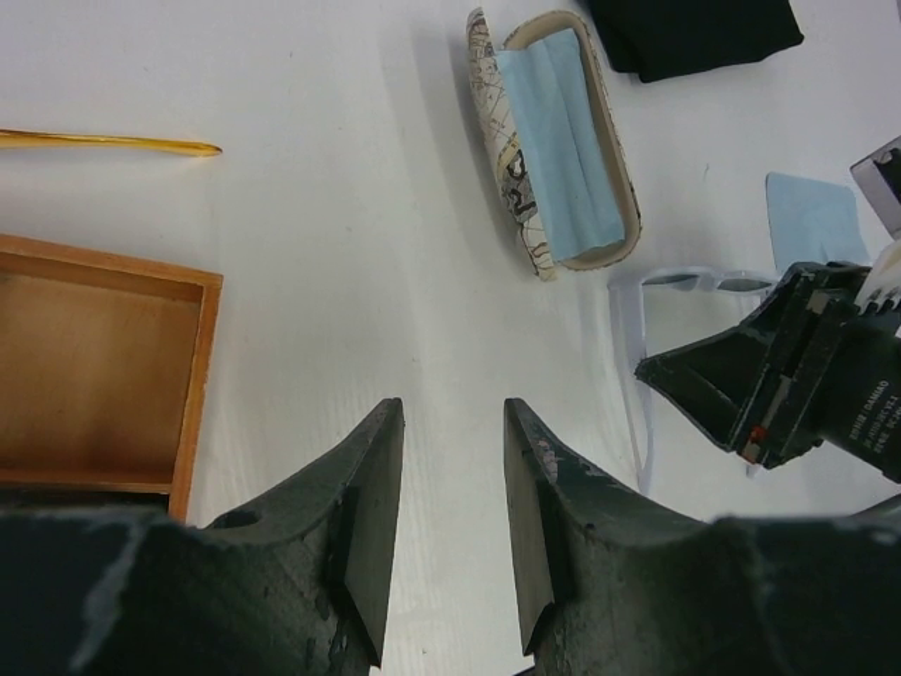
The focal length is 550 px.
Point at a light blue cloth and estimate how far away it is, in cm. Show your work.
Pixel: (542, 76)
Edges: (535, 43), (591, 248)
Size in pixels = sqrt((591 - 535)**2 + (248 - 43)**2) = 213 px
True size ~ 13.4 cm
Distance from the camera = focal length * true size / size in pixels = 550 * 13.4 / 213 = 34.6 cm
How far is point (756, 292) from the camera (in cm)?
45.0
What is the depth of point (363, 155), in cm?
31.2
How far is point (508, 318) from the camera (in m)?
0.342
